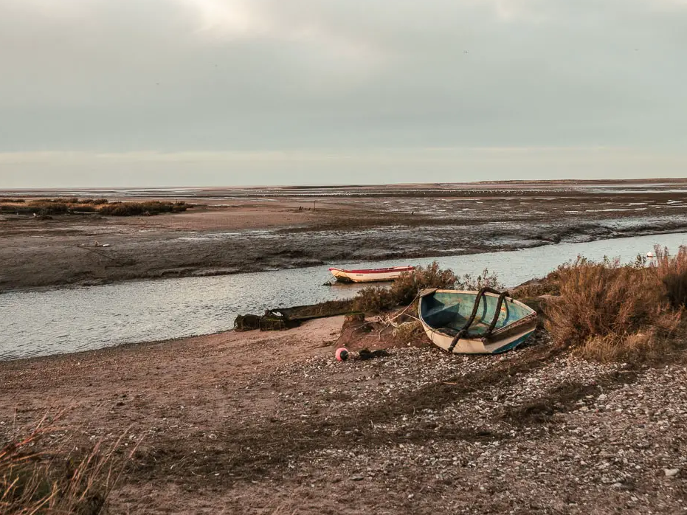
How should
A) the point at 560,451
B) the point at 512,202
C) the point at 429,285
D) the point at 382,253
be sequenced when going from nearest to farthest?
1. the point at 560,451
2. the point at 429,285
3. the point at 382,253
4. the point at 512,202

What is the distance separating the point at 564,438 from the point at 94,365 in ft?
33.1

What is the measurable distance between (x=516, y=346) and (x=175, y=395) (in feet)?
21.5

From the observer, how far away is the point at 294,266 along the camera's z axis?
95.5ft

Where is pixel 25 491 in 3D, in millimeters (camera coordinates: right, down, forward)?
(-2254, 1661, 4093)

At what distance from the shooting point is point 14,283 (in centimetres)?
2414

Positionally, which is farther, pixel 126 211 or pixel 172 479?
pixel 126 211

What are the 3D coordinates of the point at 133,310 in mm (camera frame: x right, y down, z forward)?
(-7112, 1792, 19641)

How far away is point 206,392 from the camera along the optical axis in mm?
10065

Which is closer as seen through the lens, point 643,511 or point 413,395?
point 643,511

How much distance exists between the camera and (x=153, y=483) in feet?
21.3

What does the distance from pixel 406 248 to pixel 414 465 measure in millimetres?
27727

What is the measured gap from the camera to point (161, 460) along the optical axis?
7.12m

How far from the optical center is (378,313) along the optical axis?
14.8 meters

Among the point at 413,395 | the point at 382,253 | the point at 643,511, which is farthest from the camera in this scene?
the point at 382,253

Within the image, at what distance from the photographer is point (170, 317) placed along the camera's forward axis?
60.2 feet

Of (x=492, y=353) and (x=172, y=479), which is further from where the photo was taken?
(x=492, y=353)

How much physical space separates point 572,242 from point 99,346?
31655 mm

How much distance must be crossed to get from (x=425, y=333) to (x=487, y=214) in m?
44.3

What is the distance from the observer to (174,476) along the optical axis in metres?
6.68

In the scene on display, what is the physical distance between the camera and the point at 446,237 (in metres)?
38.3

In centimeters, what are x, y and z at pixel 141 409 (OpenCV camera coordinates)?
(-322, 242, 921)

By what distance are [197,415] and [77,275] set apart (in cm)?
1942
